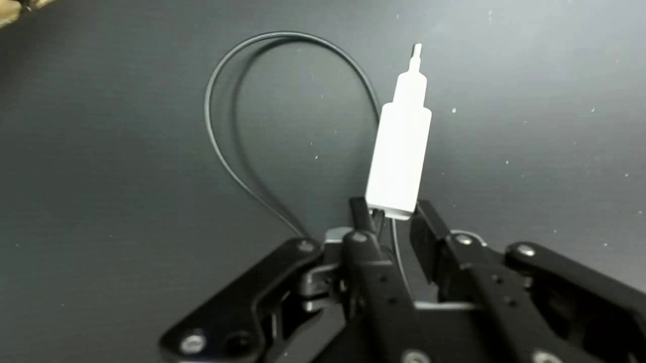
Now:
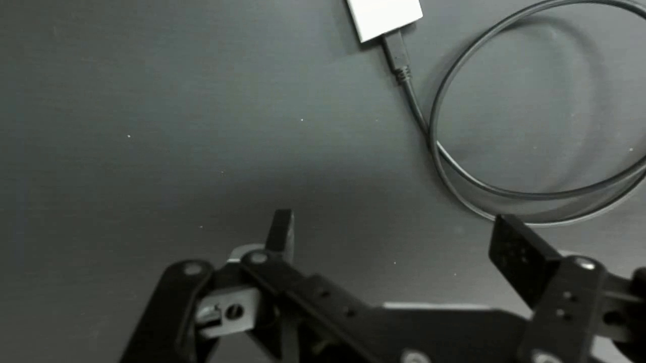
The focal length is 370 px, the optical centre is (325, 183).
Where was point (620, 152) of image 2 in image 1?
hidden
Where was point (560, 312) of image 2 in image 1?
on the gripper
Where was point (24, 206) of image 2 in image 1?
out of view
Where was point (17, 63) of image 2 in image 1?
out of view
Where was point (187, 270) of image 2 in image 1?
on the gripper
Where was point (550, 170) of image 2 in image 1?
hidden
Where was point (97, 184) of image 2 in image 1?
out of view
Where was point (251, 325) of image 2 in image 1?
on the gripper
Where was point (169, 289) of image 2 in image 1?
on the gripper
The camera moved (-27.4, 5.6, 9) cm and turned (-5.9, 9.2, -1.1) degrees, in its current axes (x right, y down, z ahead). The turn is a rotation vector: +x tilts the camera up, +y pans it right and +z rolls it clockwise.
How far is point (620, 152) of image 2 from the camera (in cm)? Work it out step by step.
Match in image 1: hidden, so can't triangulate
Depth by eye ≈ 26.3 cm
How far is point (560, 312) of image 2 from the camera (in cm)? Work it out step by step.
Match in image 1: it moves with the camera, so can't triangulate
Depth by eye ≈ 8.6 cm
